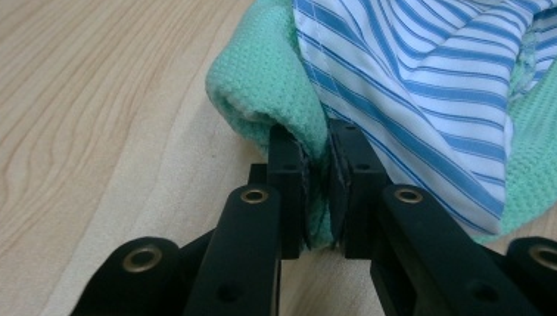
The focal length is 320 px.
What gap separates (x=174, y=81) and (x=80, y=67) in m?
0.042

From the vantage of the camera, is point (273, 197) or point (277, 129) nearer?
point (273, 197)

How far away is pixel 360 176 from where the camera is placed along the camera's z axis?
75 mm

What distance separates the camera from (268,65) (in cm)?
9.1

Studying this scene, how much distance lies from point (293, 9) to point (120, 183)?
0.085 meters

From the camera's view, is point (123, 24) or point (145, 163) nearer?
point (145, 163)

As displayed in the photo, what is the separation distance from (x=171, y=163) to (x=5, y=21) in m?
0.110

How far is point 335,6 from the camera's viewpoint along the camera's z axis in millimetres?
97

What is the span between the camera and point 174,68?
0.137 meters

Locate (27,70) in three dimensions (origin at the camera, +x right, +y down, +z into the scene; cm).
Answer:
(-10.6, -3.7, 13.8)

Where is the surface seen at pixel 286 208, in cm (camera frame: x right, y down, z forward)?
(0.2, 1.2, 7.9)

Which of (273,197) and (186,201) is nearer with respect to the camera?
(273,197)

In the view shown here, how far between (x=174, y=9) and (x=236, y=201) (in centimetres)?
11.9

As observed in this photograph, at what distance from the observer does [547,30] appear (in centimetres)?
13.7

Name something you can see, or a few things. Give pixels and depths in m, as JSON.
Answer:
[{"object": "striped cloth", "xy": [419, 70], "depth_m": 0.116}, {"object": "green cloth", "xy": [258, 92], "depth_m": 0.088}]

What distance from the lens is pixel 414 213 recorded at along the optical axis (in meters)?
0.066

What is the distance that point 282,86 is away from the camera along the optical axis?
0.089m

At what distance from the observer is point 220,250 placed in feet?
0.193
